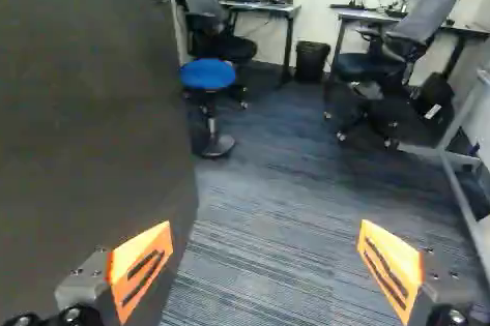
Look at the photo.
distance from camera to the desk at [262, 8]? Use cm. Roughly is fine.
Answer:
225 cm
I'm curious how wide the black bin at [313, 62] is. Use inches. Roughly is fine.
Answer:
12 in
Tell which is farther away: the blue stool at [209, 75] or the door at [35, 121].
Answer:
The blue stool
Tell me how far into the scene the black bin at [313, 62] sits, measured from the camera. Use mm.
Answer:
2758 mm
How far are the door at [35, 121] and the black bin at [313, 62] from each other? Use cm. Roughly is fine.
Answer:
283 cm
